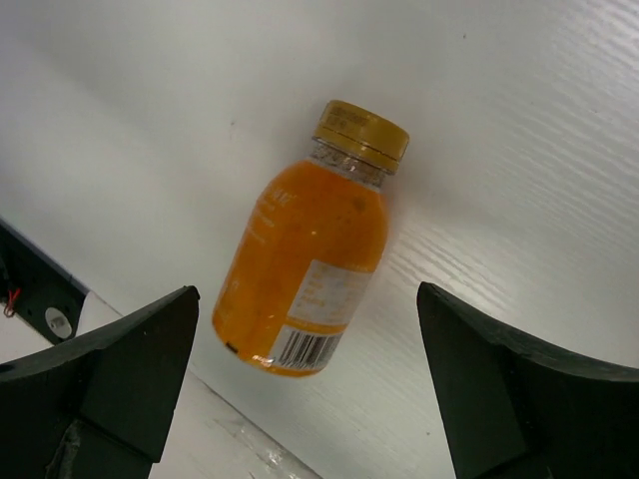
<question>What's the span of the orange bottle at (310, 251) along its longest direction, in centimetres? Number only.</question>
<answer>11.4</answer>
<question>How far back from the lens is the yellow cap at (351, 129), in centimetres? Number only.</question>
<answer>16.0</answer>
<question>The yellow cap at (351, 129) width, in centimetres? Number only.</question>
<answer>1.7</answer>
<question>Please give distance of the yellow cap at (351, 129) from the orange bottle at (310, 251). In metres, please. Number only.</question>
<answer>0.053</answer>
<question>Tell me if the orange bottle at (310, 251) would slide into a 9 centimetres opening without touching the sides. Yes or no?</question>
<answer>Yes</answer>
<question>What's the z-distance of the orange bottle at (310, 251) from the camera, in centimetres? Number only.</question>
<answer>15.6</answer>
